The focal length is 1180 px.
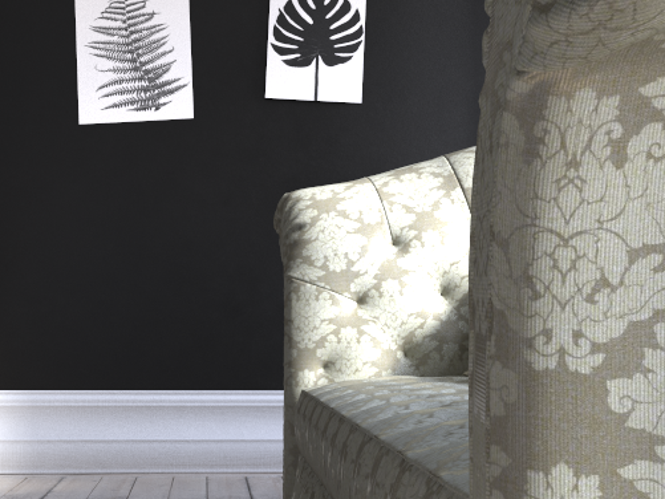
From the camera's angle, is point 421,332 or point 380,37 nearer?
point 421,332

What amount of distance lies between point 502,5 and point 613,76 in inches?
3.7

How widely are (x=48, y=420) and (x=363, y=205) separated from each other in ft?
7.12

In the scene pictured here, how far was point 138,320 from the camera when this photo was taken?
4.75m

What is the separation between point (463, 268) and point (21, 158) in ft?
7.91

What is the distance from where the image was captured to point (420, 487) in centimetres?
113

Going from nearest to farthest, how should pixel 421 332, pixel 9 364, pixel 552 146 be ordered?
1. pixel 552 146
2. pixel 421 332
3. pixel 9 364

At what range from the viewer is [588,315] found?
28.8 inches

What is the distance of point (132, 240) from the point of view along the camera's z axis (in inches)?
188

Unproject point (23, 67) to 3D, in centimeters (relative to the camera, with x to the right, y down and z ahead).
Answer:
(-126, -74, 477)

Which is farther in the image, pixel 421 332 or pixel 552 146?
pixel 421 332

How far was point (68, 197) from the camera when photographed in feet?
15.6

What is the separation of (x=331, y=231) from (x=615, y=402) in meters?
2.28

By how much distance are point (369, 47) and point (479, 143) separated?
13.8ft

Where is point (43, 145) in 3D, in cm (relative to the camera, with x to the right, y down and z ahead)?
(-117, -42, 476)

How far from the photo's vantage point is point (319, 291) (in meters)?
2.95

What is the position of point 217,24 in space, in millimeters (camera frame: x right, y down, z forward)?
(-479, -933, 4872)

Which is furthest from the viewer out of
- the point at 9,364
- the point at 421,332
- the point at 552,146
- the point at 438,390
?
the point at 9,364

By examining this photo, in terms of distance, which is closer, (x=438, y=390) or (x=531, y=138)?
(x=531, y=138)

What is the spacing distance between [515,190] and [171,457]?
4.11 meters

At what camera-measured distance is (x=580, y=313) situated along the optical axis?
2.40 feet

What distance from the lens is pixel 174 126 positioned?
4822 millimetres

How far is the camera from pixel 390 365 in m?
2.93
